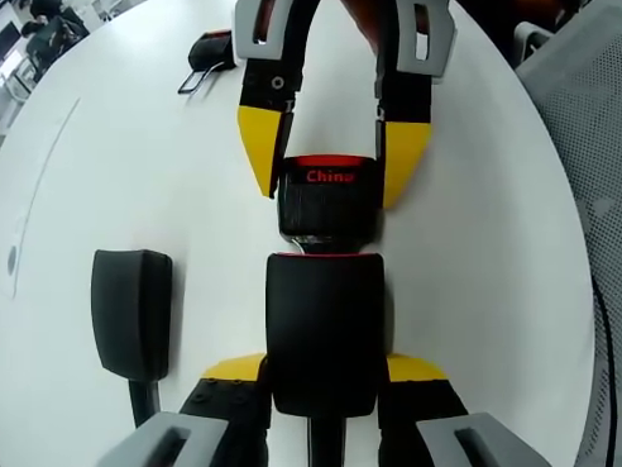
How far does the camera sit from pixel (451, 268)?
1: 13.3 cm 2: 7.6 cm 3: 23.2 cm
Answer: 1
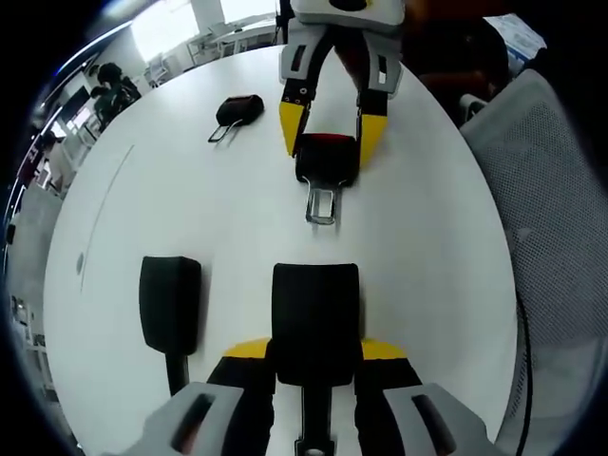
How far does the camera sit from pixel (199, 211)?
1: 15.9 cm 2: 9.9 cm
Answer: 1
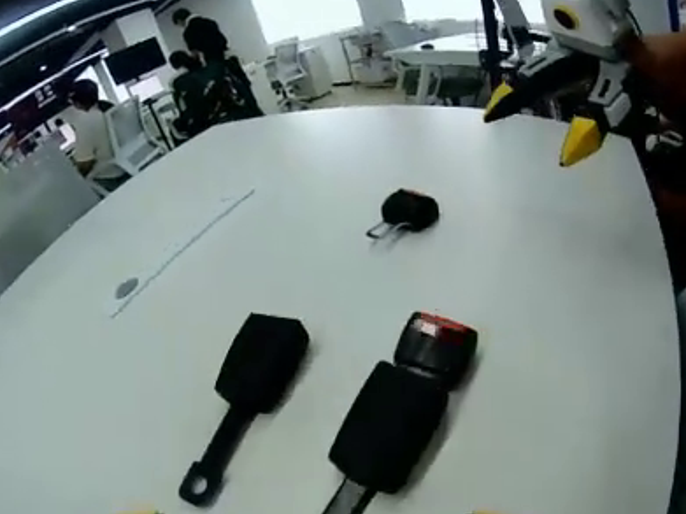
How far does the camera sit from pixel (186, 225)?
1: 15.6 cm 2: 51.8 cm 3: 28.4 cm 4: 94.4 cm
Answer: 2
